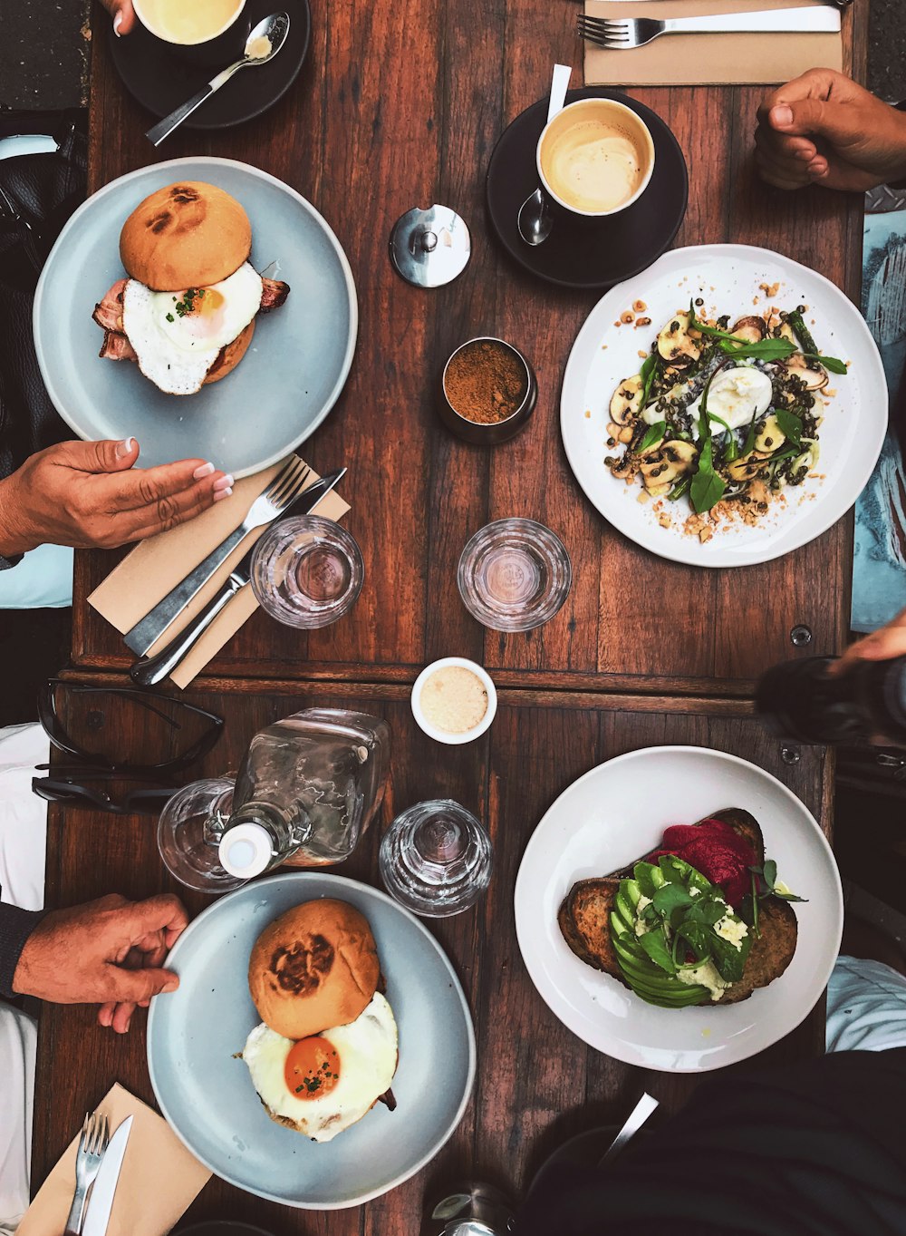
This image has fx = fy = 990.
[request] From where this photo was taken, how far away is the surface at (431, 864) in meters?
[reply] Approximately 0.786 m
[request] Where along the depth axis is the gray ceramic plate located at (232, 1014), counting from the camera in meters?
[reply] Approximately 0.798 m
[request] Quick one: depth of the toasted sourdough bread located at (599, 909) in meters?
[reply] Approximately 0.760 m
[request] Please report the distance between the lens and the white dinner plate located at (632, 833). Measure in meters.
[reply] Approximately 0.787 m
[request] Please estimate how far the gray ceramic plate located at (232, 1014) lies from the white dinner plate located at (632, 833). Measure in meters.
[reply] Approximately 0.354 m
[request] How far are the toasted sourdough bread located at (599, 909) and the surface at (716, 809) from each other in meters?
[reply] Approximately 0.123 m
